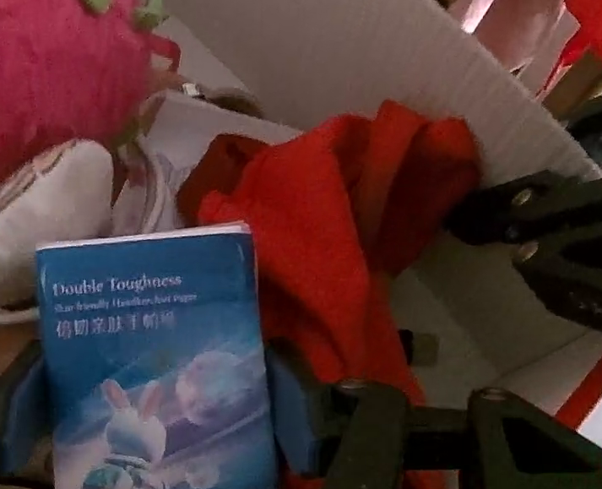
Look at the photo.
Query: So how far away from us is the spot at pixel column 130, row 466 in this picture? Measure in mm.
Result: ~121mm
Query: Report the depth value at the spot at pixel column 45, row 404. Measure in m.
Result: ~0.118m
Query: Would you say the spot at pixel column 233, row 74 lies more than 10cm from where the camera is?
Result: Yes
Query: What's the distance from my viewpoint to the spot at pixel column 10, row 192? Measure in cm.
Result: ~14.3cm
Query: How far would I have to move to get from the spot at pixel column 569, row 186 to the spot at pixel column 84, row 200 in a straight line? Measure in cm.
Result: ~13.1cm
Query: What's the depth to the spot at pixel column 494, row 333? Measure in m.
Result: ~0.230m
